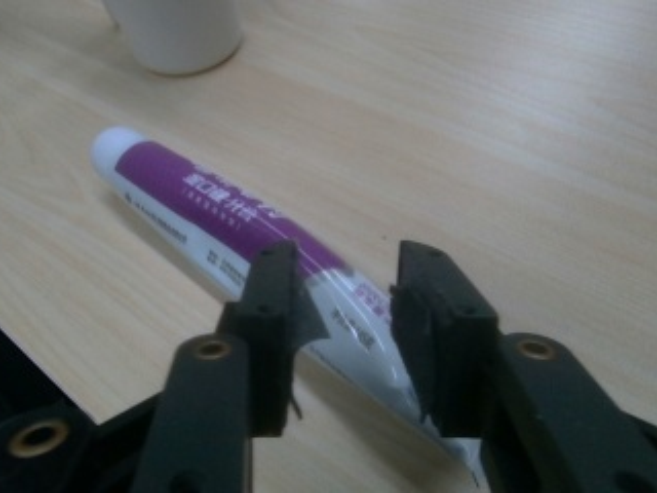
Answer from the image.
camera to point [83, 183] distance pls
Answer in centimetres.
21.8 centimetres
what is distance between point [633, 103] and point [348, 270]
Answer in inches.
7.2 inches
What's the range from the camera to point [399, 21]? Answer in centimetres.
28.2 centimetres
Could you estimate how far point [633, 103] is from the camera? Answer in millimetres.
227 millimetres
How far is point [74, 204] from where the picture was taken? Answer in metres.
0.210 metres
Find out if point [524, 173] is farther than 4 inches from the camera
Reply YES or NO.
YES
